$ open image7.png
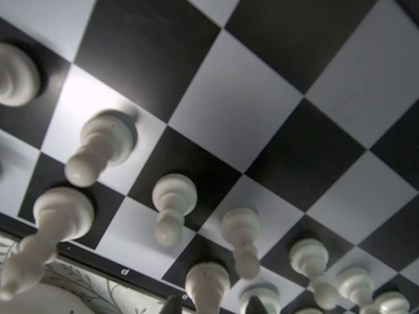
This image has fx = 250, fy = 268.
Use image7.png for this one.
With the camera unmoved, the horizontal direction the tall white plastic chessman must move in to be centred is right.
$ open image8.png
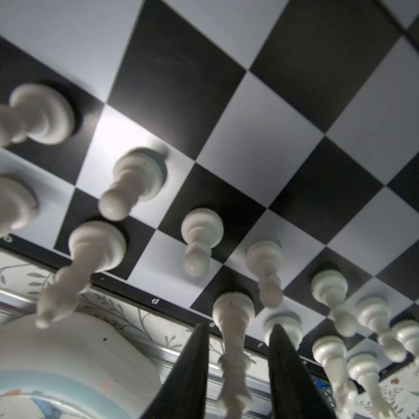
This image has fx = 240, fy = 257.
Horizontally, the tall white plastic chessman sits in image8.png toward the left.
